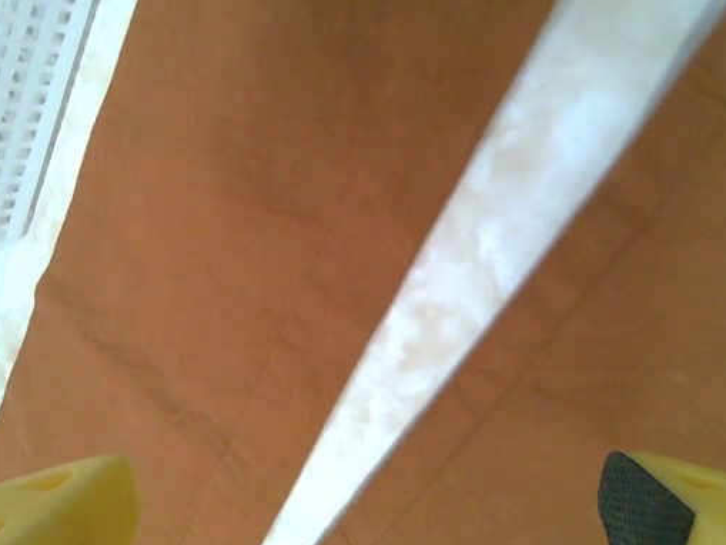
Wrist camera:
Relative to the camera, the spot at (702,445) sits at a depth of 0.157 m.
The segment joining the spot at (702,445) and the spot at (615,149) has a length of 0.089 m.
The spot at (615,149) has a depth from the camera of 0.163 m.
From the lens, the spot at (477,161) is about 0.186 m away.
By my estimate, the spot at (69,40) is 0.279 m from the camera.
The distance between the camera and the spot at (240,435) comes out to 0.253 m.
In the depth comparison of the spot at (576,527) and the spot at (291,440), the closer one is the spot at (576,527).
